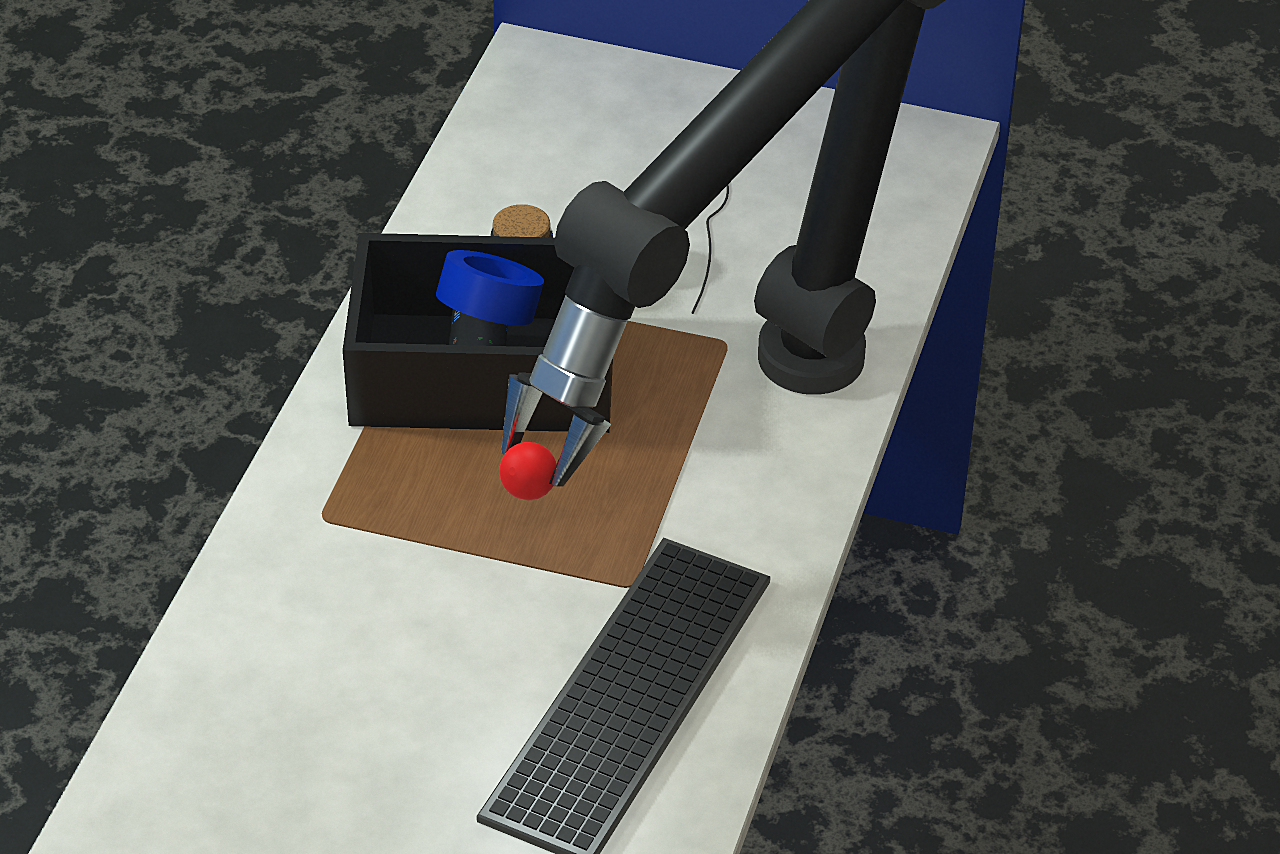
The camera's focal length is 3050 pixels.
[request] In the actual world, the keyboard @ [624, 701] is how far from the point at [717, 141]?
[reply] 0.59 metres or so.
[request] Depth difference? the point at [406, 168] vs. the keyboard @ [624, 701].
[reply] by 1.83 metres
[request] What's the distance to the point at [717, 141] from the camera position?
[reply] It's 3.17 metres away.
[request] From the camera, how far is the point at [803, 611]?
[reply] Estimated at 3.31 metres.
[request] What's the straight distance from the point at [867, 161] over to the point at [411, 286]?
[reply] Estimated: 0.58 metres.
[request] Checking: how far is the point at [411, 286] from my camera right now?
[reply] The camera is 3.60 metres from the point at [411, 286].
